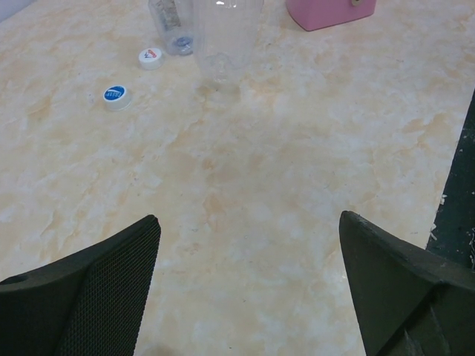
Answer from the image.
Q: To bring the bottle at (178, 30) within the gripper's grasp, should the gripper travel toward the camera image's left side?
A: yes
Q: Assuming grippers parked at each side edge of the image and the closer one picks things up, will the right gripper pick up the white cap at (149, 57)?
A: no
